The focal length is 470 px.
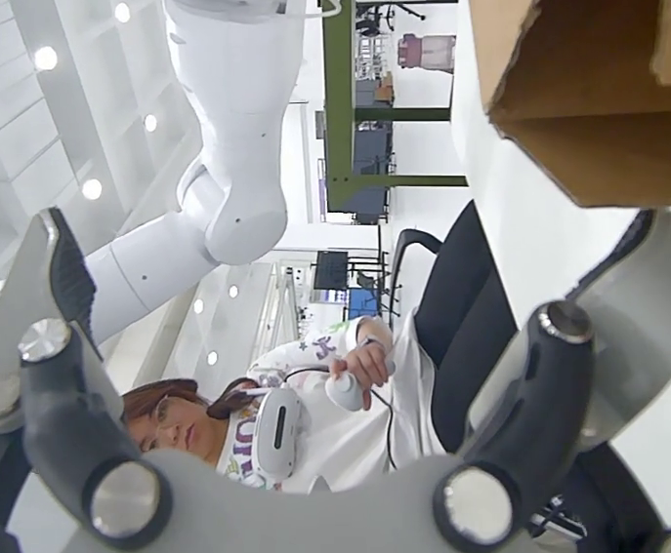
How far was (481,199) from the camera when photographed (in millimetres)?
429

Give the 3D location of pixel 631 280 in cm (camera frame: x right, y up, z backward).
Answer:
(5.0, -0.1, -7.8)

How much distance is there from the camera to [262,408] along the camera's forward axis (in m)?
0.929

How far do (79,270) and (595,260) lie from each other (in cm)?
21.8

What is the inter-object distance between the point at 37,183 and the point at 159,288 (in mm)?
5021

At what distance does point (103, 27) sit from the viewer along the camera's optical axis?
15.107 feet

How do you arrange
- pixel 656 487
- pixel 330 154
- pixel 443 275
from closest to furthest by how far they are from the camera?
pixel 656 487, pixel 443 275, pixel 330 154

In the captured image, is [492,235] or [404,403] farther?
[404,403]

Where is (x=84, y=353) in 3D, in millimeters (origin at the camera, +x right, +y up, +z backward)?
(-43, -13, -81)

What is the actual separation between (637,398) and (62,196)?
18.578 feet

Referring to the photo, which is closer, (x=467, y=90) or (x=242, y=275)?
(x=467, y=90)

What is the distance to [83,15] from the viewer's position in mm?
4395

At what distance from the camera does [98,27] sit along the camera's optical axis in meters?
4.544

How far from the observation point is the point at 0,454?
0.254ft

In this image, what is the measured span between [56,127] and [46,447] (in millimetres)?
5745

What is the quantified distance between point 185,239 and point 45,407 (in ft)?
1.403

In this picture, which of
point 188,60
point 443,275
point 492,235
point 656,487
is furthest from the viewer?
point 443,275

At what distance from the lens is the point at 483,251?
27.11 inches

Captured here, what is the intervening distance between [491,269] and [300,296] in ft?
17.696

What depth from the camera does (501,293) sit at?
626mm

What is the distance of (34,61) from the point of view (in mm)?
4280

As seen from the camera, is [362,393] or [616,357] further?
[362,393]

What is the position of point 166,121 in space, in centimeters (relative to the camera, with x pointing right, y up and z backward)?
(-232.8, 211.3, -599.6)
